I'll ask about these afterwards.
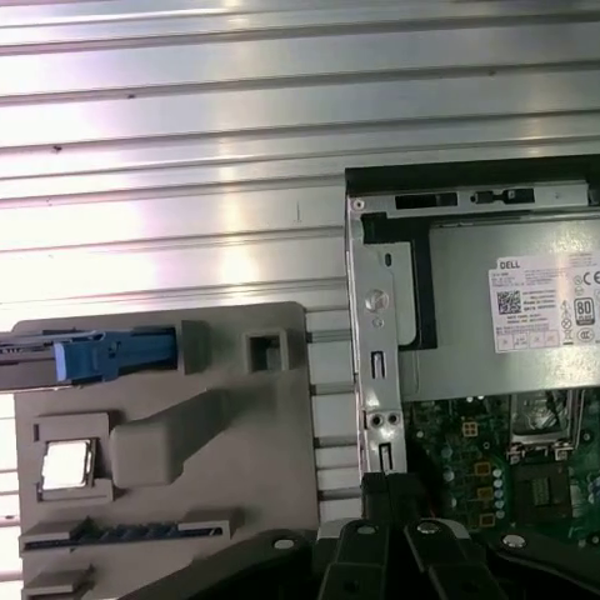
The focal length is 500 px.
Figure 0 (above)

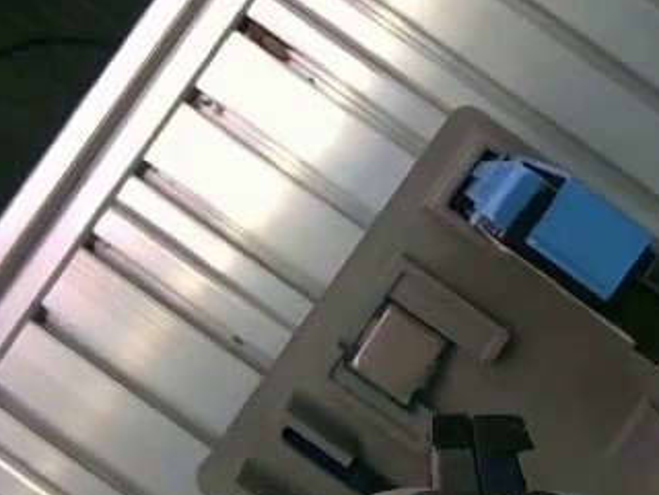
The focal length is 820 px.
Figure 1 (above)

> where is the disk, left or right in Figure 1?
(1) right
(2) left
1
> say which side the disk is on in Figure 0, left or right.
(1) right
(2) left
2
